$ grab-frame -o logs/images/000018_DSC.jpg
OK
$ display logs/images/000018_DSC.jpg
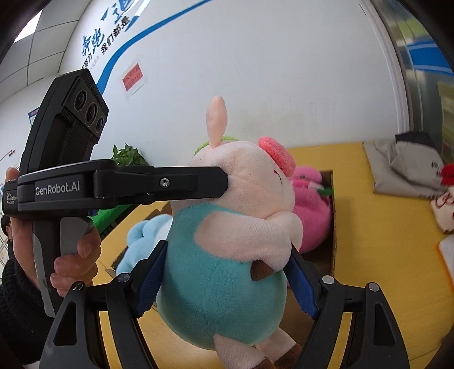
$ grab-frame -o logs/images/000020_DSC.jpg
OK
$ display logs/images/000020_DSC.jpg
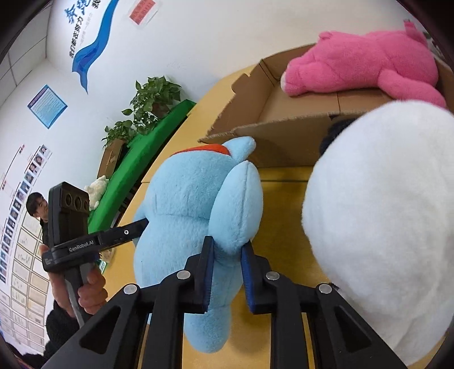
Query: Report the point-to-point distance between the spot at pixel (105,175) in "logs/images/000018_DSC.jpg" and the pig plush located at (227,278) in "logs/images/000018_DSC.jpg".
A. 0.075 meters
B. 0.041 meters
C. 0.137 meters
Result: A
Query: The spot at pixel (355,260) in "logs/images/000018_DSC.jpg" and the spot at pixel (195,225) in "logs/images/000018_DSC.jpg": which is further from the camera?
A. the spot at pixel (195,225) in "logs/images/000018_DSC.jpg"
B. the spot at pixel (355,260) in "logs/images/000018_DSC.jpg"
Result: B
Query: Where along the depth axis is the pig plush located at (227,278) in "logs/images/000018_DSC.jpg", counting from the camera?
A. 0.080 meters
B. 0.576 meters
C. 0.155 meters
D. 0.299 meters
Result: A
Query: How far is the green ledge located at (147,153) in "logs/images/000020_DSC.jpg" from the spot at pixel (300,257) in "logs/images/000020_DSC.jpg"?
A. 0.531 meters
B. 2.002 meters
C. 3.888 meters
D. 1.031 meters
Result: D
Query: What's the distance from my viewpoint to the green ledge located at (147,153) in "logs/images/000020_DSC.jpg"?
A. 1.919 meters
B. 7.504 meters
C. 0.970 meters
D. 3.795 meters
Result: C
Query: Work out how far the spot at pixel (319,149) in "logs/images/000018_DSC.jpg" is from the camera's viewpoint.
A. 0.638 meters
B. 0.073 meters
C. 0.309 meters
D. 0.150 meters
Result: A
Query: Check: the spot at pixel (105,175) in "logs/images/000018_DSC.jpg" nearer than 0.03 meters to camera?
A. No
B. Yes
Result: A
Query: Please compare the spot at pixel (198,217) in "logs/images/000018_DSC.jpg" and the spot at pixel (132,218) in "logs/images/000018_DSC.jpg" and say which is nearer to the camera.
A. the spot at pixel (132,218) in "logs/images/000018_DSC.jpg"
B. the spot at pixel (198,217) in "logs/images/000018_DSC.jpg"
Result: B
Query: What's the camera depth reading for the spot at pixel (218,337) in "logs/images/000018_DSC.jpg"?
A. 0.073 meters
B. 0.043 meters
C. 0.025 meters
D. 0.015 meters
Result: A
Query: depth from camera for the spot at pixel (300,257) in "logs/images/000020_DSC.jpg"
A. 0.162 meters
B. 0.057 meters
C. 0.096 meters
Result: A
